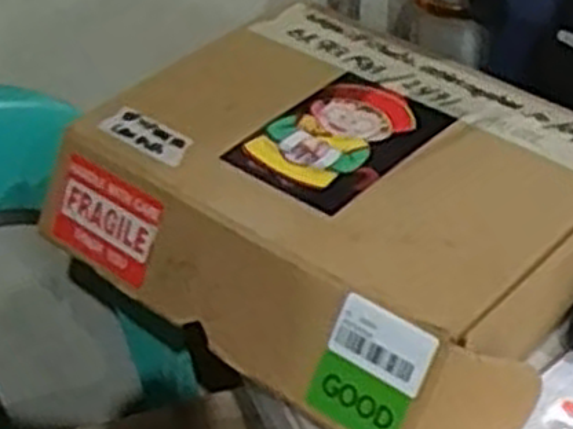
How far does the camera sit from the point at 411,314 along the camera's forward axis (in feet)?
1.49

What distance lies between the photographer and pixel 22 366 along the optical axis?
0.83 m

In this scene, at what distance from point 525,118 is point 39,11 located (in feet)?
1.06

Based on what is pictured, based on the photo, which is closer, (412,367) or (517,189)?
(412,367)

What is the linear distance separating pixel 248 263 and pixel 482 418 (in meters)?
0.14

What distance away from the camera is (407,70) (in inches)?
24.14

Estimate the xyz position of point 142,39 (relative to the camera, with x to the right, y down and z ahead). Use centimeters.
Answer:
(-10.1, -12.2, 71.0)

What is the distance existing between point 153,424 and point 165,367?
56mm

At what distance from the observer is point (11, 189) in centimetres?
67.7

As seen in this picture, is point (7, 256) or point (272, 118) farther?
point (7, 256)

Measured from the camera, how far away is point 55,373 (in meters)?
0.85

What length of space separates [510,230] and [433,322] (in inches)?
2.99

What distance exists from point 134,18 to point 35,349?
0.974ft

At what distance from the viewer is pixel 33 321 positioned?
31.76 inches

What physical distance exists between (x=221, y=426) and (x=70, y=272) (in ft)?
0.60

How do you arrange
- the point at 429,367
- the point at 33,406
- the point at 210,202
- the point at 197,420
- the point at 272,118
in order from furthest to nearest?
1. the point at 33,406
2. the point at 197,420
3. the point at 272,118
4. the point at 210,202
5. the point at 429,367

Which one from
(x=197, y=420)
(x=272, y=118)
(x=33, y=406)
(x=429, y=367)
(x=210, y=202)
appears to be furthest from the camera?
(x=33, y=406)

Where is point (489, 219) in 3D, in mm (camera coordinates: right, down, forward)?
(101, 3, 501)

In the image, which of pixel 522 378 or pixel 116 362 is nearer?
pixel 522 378

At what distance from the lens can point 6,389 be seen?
2.761 ft

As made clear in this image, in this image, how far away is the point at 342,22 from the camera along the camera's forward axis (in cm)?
65.2

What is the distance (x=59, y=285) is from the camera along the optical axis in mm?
794

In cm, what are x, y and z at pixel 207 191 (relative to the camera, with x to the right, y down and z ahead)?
(-4.1, -1.2, 52.5)
